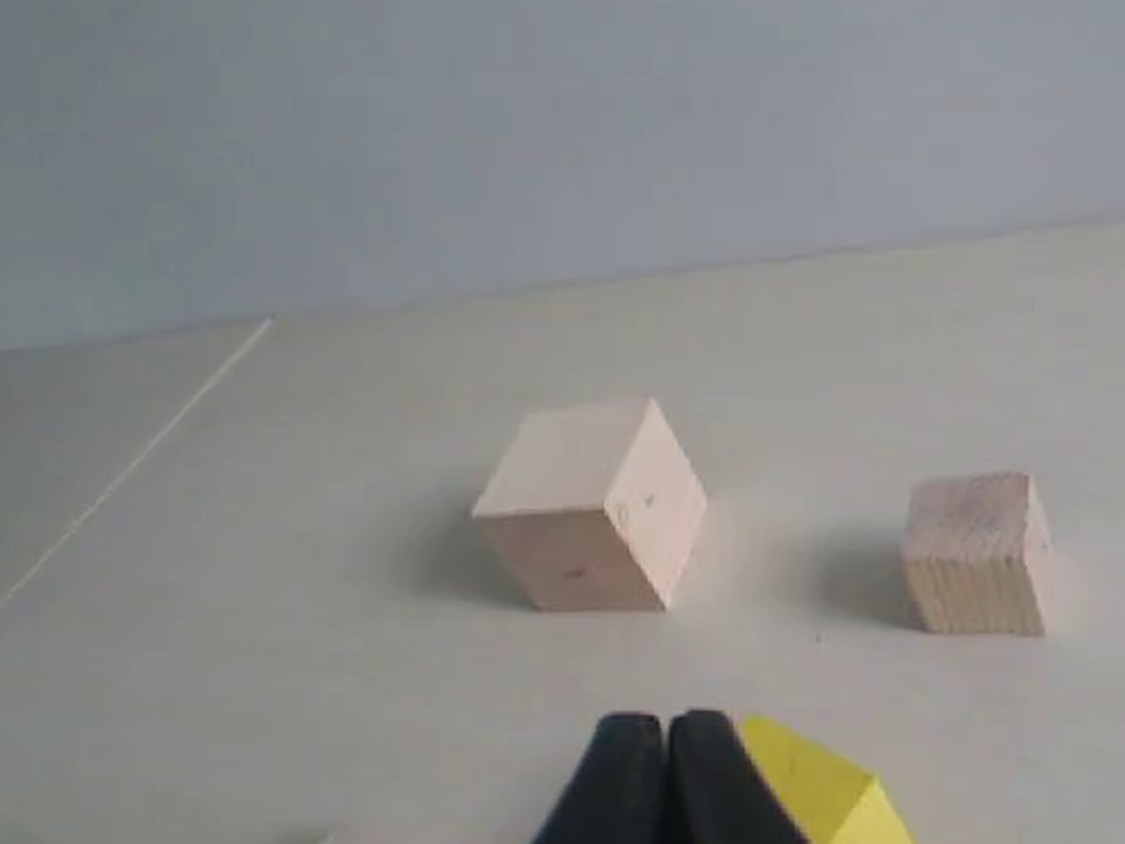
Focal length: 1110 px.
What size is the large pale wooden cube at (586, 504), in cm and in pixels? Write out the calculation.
True size ≈ 12.3 cm
Edges: (478, 504), (705, 504)
Apparent size = 705 - 478 = 227 px
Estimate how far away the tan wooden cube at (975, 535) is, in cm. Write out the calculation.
True size ≈ 6.6 cm
Edges: (975, 476), (975, 632)
Apparent size = 632 - 476 = 156 px
Distance = focal length * true size / apparent size = 1110 * 6.6 / 156 = 47.0 cm
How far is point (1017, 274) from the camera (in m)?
0.655
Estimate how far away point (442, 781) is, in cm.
53.9
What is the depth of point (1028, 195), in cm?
67.7
